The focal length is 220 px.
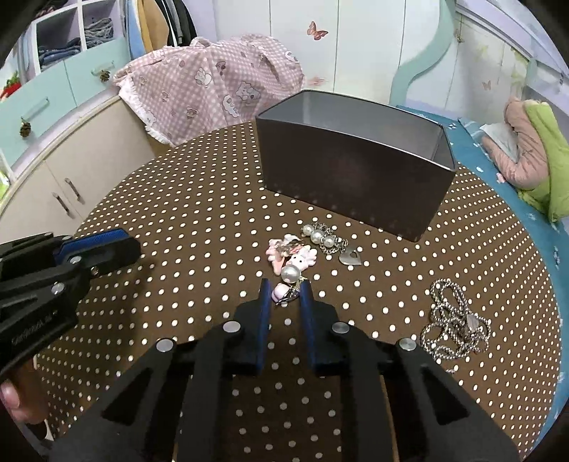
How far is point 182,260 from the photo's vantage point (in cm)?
14.9

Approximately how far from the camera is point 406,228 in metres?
0.146

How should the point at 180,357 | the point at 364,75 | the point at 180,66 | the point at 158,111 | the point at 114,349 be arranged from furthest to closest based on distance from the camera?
the point at 364,75, the point at 158,111, the point at 180,66, the point at 114,349, the point at 180,357

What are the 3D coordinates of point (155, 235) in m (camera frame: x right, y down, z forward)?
(-0.111, 0.003, 0.166)

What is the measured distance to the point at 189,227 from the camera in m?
0.170

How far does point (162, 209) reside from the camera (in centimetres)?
18.6

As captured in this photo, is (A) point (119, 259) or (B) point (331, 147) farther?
(B) point (331, 147)

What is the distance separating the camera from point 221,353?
6.4 cm

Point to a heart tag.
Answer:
(350, 258)

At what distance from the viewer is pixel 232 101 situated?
2.153 ft

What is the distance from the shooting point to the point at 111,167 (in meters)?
0.669

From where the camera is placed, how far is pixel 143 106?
0.662m

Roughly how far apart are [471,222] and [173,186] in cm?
31.1

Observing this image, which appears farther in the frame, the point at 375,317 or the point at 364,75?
the point at 364,75

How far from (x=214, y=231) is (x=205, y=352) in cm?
11.4

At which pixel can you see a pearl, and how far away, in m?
(290, 274), 0.128 m

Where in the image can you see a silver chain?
(455, 320)

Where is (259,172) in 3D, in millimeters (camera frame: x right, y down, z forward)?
(-25, -59, 213)

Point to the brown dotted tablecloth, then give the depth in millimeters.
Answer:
(178,199), 195 millimeters

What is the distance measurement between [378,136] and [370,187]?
0.299 feet

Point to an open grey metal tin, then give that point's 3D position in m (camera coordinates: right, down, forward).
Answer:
(356, 171), at (0.047, -0.040, 0.136)

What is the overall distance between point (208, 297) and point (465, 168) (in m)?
0.340
